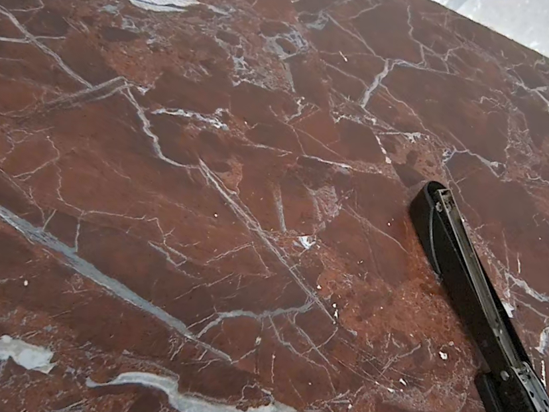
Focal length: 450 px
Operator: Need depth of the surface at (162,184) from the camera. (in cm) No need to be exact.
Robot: 30
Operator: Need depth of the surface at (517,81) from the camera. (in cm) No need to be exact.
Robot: 53
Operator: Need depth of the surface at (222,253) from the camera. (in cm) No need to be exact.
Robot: 29
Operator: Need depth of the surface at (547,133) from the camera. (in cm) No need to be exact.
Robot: 50
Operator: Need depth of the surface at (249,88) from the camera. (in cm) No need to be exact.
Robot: 37
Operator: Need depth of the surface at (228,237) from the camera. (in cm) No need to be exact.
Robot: 30
